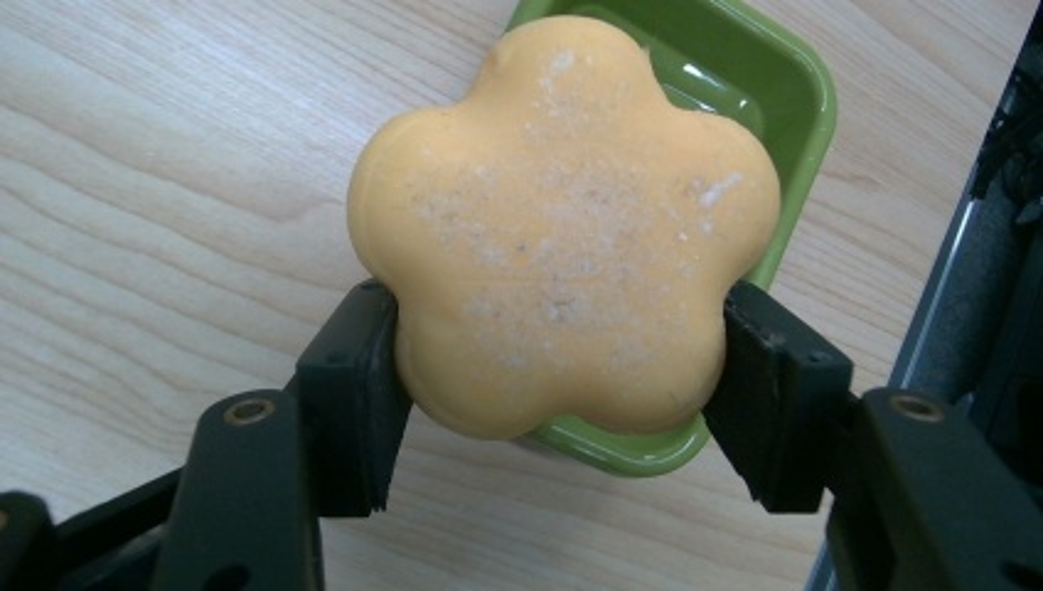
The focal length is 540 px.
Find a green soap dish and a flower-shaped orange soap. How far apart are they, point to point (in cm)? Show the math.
Green soap dish: at (788, 99), depth ≈ 15.9 cm
Flower-shaped orange soap: at (562, 220), depth ≈ 7.1 cm
Offset in the image plane ≈ 8.9 cm
Depth offset = 15.9 − 7.1 = 8.8 cm
Total distance = √(offset in the image plane² + depth offset²) = √(8.9² + 8.8²) = 12.5 cm
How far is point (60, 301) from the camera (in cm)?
14.3
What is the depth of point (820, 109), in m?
0.151
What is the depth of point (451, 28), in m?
0.166
